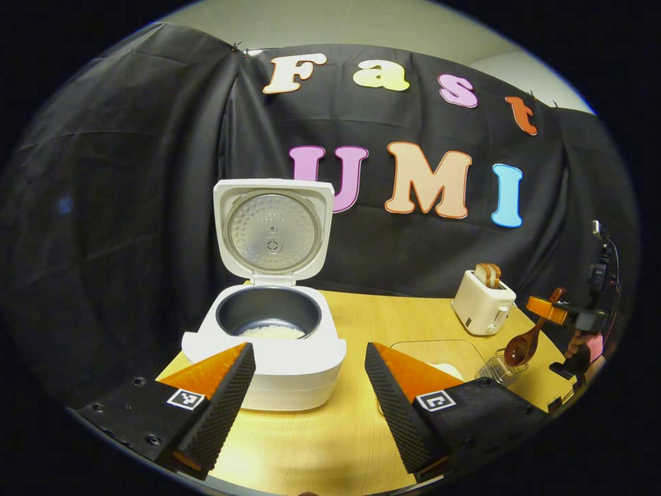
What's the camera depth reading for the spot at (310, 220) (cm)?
41.1
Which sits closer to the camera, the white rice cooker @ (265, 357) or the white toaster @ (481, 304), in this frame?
white rice cooker
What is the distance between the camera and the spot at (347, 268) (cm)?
84.9
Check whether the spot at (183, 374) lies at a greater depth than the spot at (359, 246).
No.
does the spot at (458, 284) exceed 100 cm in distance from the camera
No.
